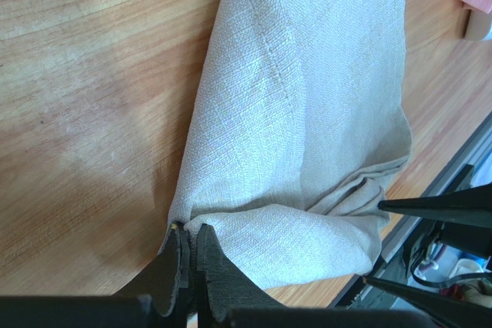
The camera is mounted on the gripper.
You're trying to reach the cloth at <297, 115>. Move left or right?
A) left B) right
B

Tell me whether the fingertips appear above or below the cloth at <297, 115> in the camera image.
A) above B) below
B

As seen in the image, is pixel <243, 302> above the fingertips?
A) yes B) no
B

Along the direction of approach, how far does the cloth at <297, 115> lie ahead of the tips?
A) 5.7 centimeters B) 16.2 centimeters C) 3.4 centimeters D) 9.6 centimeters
A

